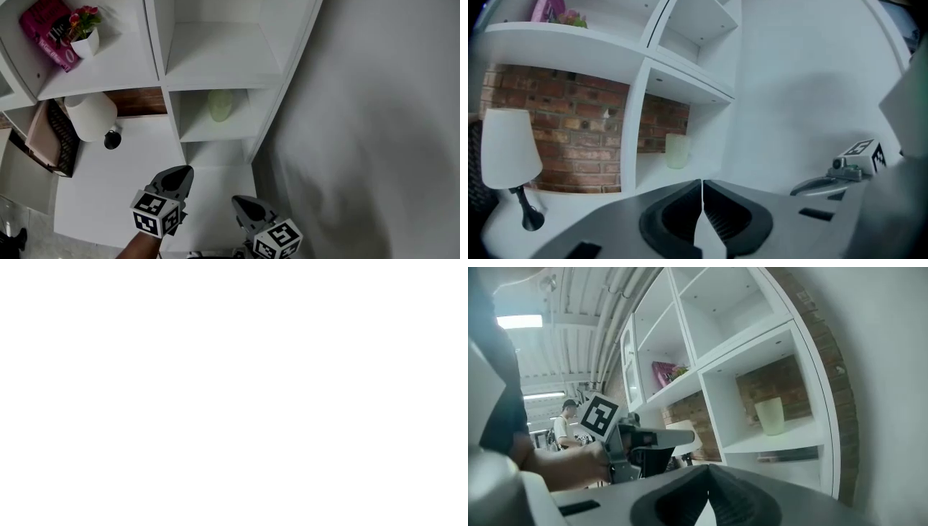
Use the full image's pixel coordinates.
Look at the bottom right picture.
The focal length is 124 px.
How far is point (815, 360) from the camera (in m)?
0.184
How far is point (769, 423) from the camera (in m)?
0.312
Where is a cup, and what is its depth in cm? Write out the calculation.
Location: (769, 415)
Opposite edges: (759, 421), (784, 413)
Size in the image = sqrt((784 - 759)^2 + (421 - 413)^2) = 26 px
Real size ≈ 7.0 cm
Depth = focal length * real size / size in the image = 124 * 7.0 / 26 = 33.4 cm
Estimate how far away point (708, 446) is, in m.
0.789
